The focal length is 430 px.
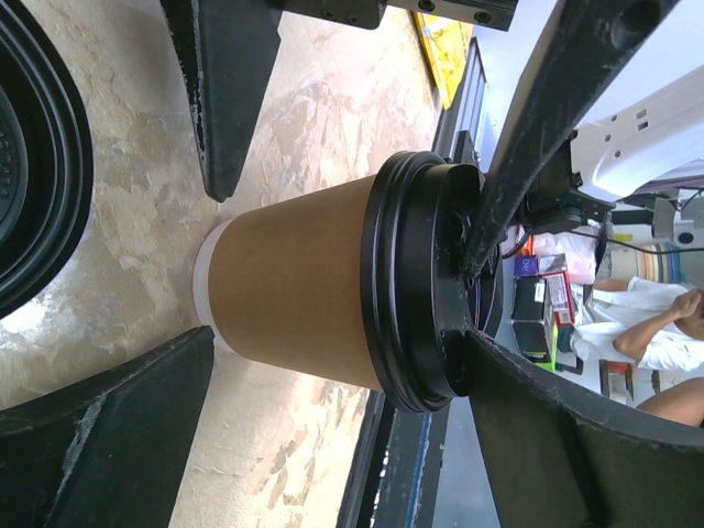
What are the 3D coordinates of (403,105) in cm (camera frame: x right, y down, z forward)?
(3.9, -14.5, 38.1)

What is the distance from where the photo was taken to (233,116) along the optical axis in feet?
0.472

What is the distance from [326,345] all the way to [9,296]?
0.082 metres

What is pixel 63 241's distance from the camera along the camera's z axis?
0.374ft

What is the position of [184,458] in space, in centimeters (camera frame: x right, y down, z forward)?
(-5.0, 5.5, 12.3)

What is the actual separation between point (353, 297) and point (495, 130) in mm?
695

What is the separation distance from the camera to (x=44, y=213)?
115 mm

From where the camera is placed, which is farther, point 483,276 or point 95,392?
point 483,276

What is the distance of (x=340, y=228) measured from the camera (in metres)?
0.130

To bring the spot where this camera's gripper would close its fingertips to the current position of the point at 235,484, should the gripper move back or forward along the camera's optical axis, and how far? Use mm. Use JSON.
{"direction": "forward", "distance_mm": 35}

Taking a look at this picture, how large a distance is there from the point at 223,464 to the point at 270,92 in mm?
176

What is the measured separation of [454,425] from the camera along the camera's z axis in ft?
1.440

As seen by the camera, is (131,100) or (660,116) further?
(660,116)

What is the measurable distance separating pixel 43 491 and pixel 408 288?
8.6 centimetres

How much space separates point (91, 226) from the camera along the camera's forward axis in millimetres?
135

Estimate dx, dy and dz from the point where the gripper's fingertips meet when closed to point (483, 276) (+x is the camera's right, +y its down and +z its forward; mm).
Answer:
(54, -21, 9)

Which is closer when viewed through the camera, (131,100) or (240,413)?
(131,100)

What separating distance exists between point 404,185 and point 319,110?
153 mm

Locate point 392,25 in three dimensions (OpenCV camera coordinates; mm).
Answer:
(28, -207, 365)

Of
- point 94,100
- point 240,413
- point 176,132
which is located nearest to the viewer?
point 94,100

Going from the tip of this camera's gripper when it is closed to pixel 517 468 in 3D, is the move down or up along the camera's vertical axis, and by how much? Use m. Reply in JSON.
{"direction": "down", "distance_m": 0.022}

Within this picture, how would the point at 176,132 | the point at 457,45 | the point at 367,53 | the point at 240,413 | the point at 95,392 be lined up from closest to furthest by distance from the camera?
the point at 95,392, the point at 176,132, the point at 240,413, the point at 367,53, the point at 457,45

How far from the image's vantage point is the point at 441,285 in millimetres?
122

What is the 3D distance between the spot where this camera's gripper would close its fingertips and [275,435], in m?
0.089

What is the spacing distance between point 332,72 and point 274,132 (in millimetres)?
83

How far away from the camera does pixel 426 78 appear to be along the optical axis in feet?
1.452

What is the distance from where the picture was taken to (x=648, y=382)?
2.284 metres
